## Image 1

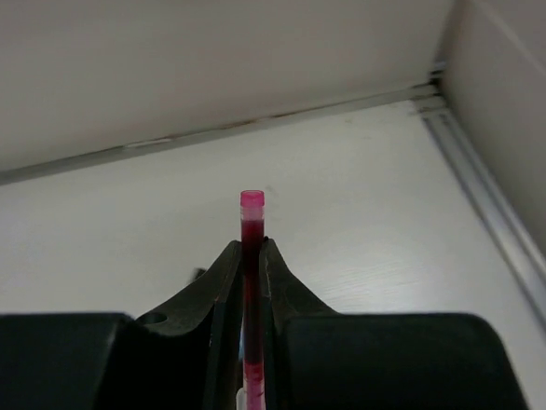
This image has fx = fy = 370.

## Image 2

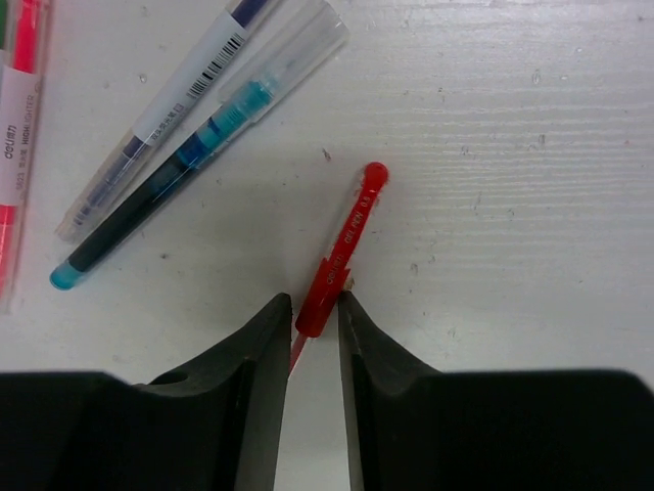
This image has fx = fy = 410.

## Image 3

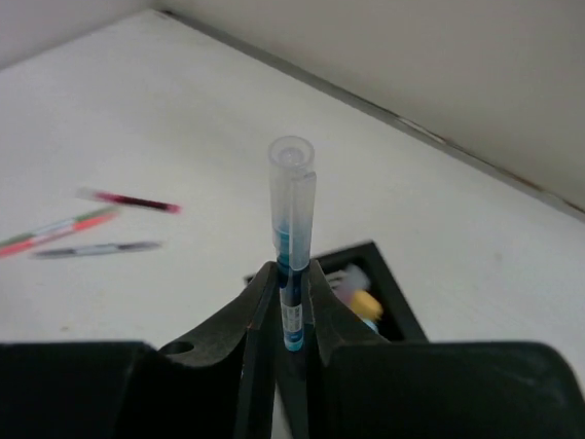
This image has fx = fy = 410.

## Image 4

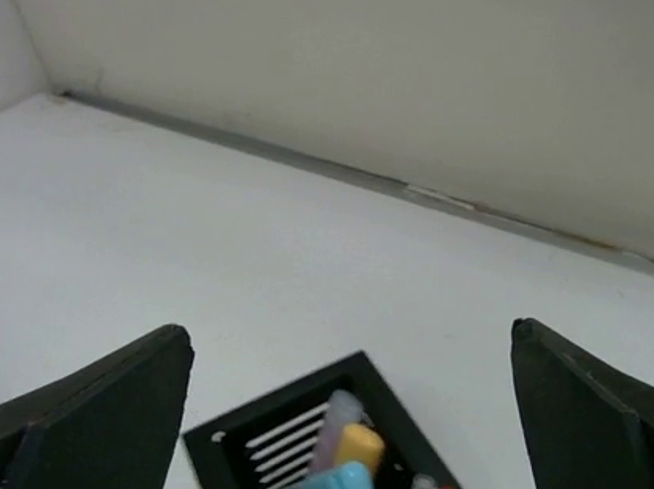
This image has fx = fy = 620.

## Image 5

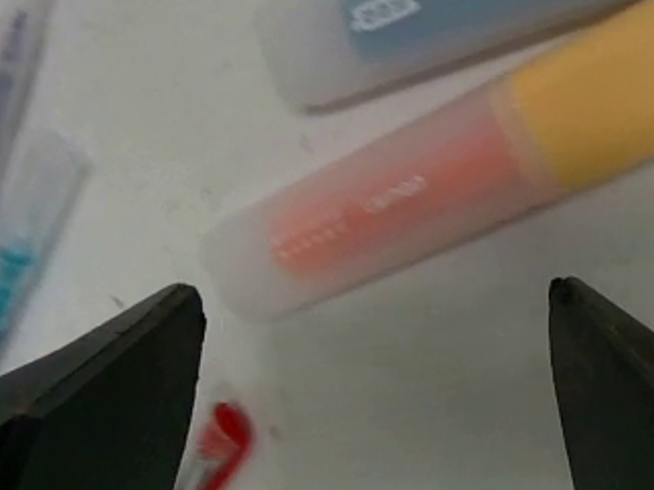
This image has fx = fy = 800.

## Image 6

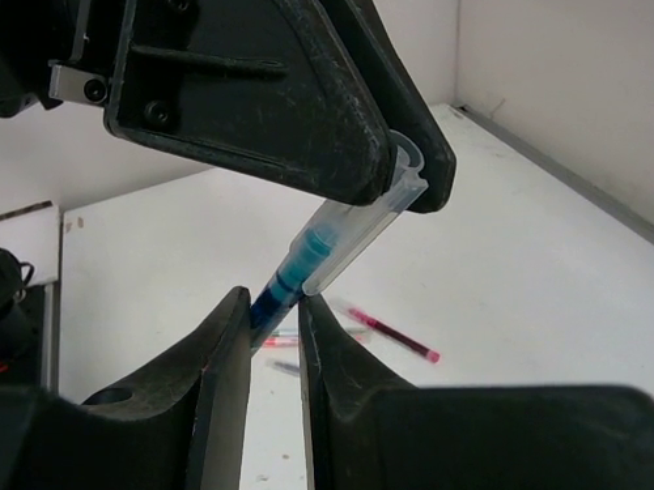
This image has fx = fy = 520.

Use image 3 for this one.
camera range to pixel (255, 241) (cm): 48.4
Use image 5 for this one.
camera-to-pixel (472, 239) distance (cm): 15.8
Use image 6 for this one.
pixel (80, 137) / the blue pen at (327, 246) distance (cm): 77.1
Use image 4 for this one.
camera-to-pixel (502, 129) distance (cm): 57.8
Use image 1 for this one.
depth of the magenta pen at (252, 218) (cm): 14.2
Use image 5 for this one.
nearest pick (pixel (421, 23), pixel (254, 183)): pixel (421, 23)
